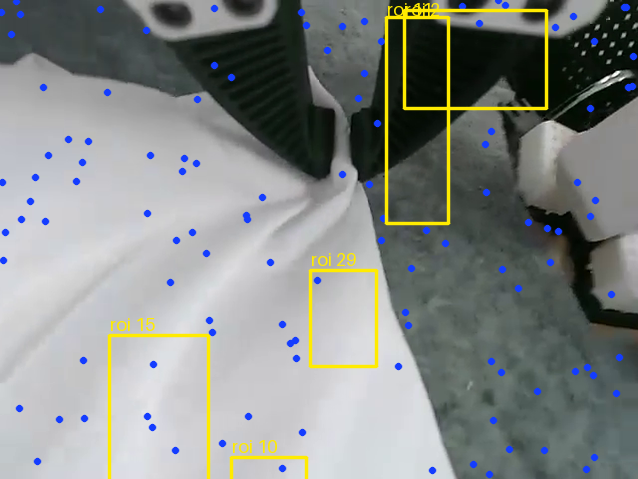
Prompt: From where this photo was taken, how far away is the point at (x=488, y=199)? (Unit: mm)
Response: 182

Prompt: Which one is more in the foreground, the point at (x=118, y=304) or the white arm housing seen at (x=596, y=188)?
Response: point at (x=118, y=304)

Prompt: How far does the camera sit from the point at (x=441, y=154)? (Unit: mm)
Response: 181

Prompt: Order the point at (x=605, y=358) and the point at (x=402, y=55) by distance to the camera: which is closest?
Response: point at (x=402, y=55)

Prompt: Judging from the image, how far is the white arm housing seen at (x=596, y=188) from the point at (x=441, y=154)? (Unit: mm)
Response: 64

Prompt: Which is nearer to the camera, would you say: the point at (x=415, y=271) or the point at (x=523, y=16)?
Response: point at (x=523, y=16)

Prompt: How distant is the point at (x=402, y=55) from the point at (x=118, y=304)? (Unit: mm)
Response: 77

